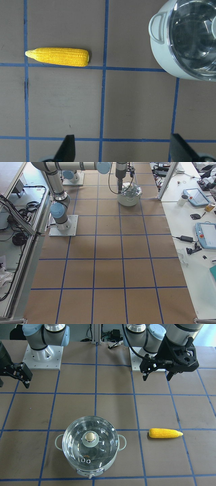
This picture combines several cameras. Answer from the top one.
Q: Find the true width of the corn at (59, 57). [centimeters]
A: 4.8 centimeters.
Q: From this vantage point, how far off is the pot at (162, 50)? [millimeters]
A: 392 millimeters.
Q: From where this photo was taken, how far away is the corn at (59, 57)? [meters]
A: 0.438 meters.
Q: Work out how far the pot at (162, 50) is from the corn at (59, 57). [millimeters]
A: 278 millimeters.
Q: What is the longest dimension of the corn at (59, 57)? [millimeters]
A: 187 millimeters.
